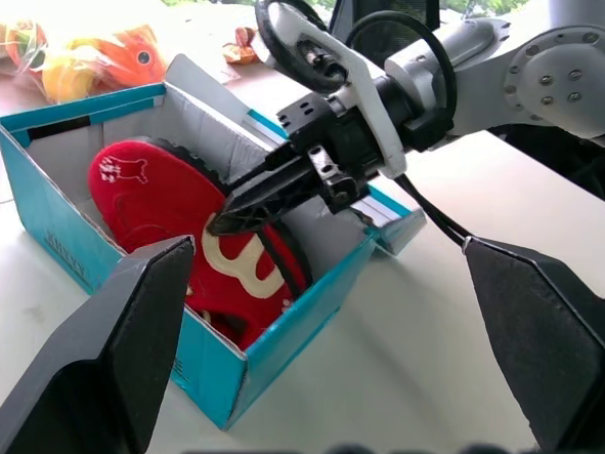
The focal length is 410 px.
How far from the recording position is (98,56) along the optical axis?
38.5cm

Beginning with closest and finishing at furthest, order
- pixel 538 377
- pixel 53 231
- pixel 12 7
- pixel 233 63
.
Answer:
pixel 538 377
pixel 53 231
pixel 12 7
pixel 233 63

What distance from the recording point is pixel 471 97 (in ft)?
0.756

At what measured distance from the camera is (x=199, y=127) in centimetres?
32.4

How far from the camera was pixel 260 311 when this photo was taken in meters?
0.246

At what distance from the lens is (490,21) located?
228 mm

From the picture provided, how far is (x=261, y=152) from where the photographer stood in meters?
0.300

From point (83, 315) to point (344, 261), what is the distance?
7.29 inches

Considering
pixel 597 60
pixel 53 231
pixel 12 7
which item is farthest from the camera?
pixel 12 7

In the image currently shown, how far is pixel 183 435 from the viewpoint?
222mm

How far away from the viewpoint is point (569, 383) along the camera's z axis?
0.066m

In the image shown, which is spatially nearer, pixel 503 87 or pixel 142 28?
pixel 503 87

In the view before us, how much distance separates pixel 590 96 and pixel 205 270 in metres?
0.230

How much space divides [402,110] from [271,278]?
128mm

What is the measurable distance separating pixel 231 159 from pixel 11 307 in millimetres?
179

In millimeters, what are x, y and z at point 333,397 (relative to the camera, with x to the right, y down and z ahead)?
(20, 112, 264)

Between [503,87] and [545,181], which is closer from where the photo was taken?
[503,87]

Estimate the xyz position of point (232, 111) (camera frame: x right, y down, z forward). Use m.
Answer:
(-0.073, -0.121, 0.421)

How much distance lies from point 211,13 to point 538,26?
0.533 metres

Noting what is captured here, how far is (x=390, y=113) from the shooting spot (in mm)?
231

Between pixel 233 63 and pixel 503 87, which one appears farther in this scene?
pixel 233 63

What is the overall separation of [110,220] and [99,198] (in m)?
0.015

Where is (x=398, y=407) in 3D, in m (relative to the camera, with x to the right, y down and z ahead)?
(0.065, 0.122, 0.271)
